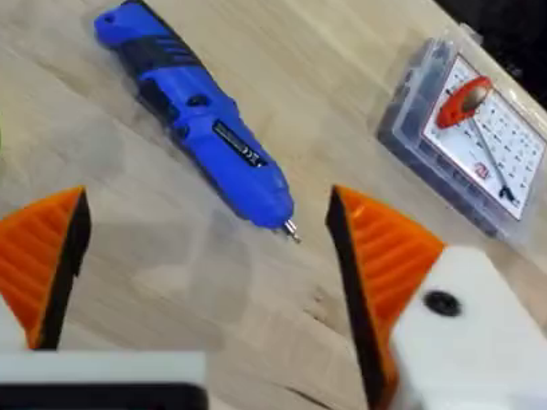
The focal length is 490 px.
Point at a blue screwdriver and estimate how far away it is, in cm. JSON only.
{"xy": [196, 111], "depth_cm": 35.2}
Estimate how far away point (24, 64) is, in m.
0.346
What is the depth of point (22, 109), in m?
0.341
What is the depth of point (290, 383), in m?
0.396
